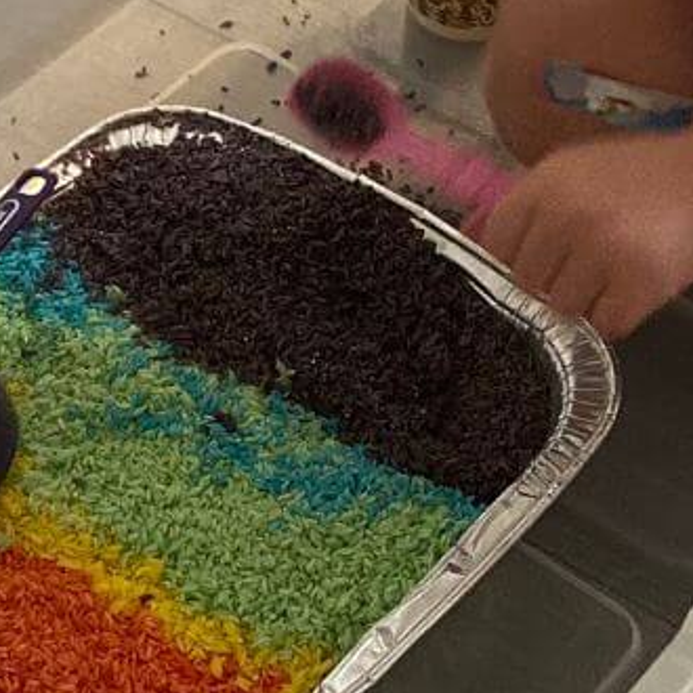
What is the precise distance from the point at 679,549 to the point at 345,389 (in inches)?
5.9

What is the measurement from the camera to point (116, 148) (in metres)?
0.89

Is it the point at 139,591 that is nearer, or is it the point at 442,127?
the point at 139,591

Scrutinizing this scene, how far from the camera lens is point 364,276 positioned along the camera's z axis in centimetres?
84

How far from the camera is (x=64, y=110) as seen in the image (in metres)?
0.97

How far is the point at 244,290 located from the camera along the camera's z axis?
84cm

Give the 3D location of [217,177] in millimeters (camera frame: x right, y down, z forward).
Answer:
(-58, -75, 874)

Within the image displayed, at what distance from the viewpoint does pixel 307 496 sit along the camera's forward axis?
78 centimetres

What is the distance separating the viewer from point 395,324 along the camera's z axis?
0.82 m

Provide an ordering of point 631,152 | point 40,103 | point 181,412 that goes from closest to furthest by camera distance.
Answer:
point 631,152
point 181,412
point 40,103

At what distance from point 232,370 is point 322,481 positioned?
70mm

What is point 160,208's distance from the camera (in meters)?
0.86

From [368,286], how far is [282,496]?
106 millimetres

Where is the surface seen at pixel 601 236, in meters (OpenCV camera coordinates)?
(0.09, -0.04, 0.67)

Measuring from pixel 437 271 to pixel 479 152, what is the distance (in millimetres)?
126

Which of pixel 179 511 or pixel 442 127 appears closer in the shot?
pixel 179 511

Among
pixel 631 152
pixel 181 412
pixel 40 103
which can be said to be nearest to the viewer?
pixel 631 152

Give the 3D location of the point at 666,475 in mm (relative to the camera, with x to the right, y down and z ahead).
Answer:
(133, 54, 822)

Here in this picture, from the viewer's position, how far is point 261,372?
82cm

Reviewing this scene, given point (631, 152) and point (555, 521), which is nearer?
point (631, 152)

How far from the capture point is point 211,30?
0.99 metres

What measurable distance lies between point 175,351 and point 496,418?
0.46 feet

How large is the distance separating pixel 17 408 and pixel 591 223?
273 mm
